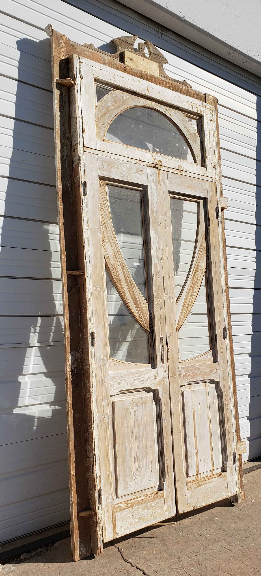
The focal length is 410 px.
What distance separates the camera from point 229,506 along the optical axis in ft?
9.77

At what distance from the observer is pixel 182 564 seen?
2223 millimetres

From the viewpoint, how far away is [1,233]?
2.55m

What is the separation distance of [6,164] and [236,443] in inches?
98.9

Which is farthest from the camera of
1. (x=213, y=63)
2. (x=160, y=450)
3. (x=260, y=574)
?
(x=213, y=63)

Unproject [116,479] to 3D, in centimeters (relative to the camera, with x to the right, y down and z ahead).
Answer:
(-8, 112, 241)

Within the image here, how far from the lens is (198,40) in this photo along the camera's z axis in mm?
3754

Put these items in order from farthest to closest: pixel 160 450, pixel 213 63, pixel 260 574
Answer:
pixel 213 63 > pixel 160 450 > pixel 260 574

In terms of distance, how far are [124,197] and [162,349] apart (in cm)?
103

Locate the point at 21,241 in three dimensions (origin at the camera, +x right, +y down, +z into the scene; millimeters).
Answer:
(-693, -295, 2623)

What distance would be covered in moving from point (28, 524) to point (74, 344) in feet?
3.76

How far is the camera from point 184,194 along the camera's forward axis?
9.89 ft

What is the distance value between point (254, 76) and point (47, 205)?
2957 millimetres

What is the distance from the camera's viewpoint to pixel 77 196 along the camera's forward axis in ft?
8.20

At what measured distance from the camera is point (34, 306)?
2658 millimetres

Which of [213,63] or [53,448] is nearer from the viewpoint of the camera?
[53,448]

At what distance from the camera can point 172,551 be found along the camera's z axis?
2361 mm

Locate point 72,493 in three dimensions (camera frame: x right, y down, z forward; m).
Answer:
(-0.32, 1.13, 2.27)

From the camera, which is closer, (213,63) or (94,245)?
(94,245)

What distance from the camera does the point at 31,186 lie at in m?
2.68

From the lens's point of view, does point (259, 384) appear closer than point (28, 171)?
No

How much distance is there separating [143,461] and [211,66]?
3.51 metres

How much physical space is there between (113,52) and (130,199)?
126 centimetres
